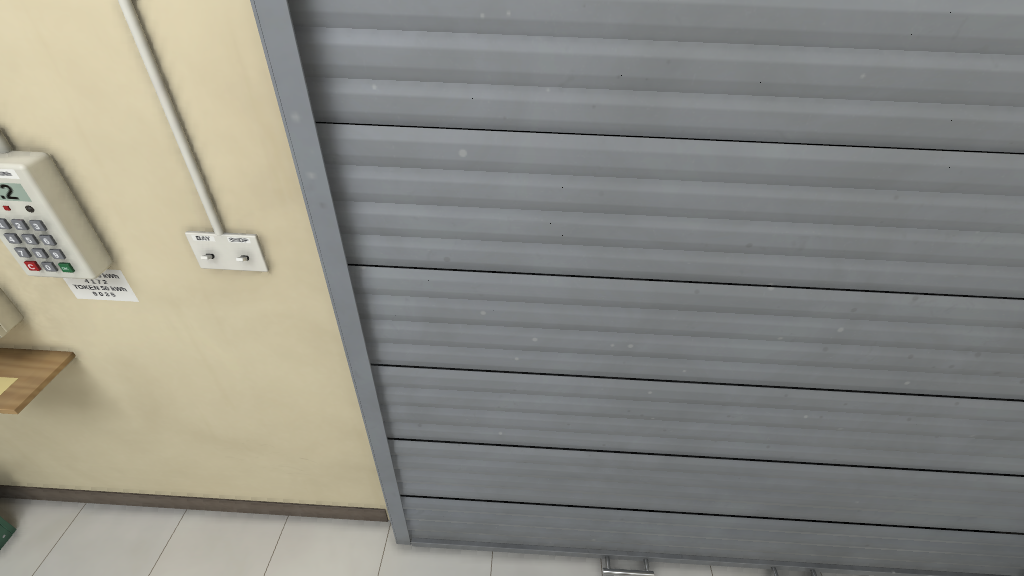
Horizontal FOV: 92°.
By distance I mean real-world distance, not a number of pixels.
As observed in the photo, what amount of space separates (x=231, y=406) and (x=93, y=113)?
894 millimetres

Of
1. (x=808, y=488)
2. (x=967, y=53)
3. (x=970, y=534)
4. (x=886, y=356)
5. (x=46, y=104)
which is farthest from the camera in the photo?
(x=970, y=534)

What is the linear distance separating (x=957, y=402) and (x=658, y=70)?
117.7 centimetres

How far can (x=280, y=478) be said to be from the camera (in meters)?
1.76

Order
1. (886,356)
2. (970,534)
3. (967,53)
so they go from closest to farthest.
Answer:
(967,53)
(886,356)
(970,534)

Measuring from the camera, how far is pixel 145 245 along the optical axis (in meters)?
1.13

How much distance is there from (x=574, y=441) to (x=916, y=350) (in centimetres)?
86.5

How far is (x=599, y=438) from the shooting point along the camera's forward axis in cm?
141.9

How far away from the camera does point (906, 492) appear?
4.902ft

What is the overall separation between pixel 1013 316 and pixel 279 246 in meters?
1.62

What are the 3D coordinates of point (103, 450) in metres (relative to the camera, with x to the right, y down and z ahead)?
(-1.403, 0.558, 1.701)

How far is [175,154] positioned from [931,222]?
1485 millimetres

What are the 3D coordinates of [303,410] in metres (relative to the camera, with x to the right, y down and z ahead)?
(-0.631, 0.371, 1.500)

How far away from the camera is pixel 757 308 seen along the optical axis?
1097mm

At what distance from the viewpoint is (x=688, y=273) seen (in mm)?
1057

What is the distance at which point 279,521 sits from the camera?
1.90 m

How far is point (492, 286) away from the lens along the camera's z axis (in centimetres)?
109.5

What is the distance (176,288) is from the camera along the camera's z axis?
3.979 feet

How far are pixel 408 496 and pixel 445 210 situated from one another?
4.000 feet

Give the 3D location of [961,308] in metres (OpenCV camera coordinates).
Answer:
(0.969, 0.044, 1.068)

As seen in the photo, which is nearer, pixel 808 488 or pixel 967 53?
pixel 967 53

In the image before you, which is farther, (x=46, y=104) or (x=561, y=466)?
(x=561, y=466)

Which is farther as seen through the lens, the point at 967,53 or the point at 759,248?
the point at 759,248
